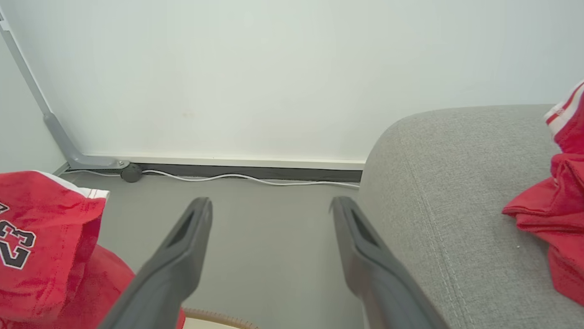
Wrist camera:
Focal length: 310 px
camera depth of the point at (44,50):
728 mm.
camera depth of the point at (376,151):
484 mm.
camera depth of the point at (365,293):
79 mm.
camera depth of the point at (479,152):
343 mm.
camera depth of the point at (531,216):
221 mm.
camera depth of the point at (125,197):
835 mm.
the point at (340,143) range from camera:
791 mm.
